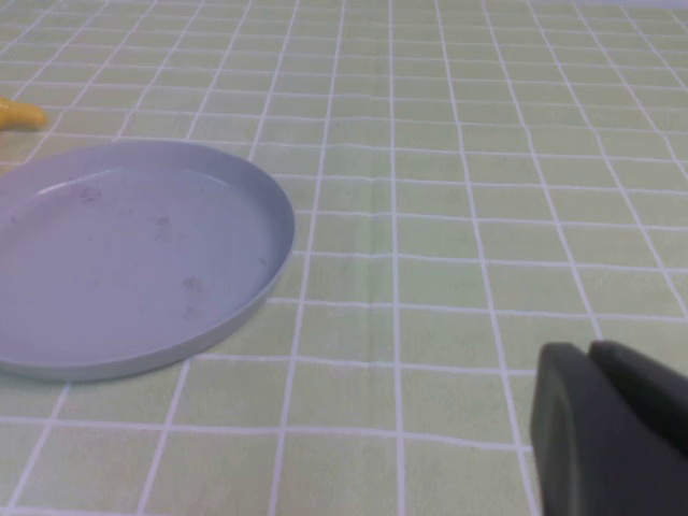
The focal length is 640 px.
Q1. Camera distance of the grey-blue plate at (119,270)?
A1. About 13.9 inches

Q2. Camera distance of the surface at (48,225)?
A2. About 15.0 inches

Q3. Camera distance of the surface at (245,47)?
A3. About 23.9 inches

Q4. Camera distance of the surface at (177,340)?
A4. About 12.3 inches

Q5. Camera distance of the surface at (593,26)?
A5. About 26.8 inches

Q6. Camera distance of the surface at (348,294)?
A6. About 13.6 inches

